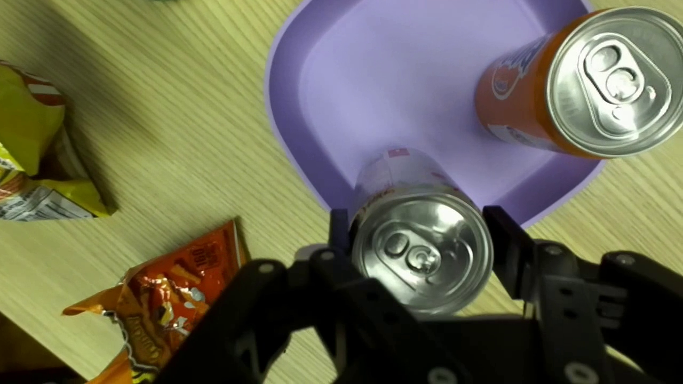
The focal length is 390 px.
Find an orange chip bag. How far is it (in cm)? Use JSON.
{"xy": [164, 295], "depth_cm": 25.0}
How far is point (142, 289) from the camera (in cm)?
24.4
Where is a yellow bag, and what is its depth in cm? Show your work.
Pixel: (48, 191)
Edge pixels: (54, 87), (54, 218)
Apparent span = 218 - 87 = 131 px
Actual span ≈ 8.7 cm
Depth = focal length * actual span / apparent span = 390 * 8.7 / 131 = 25.9 cm
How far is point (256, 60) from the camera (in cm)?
26.3
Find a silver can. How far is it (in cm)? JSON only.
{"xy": [423, 247], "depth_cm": 15.4}
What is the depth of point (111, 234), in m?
0.299
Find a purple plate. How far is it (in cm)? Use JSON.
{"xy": [378, 62], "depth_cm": 25.4}
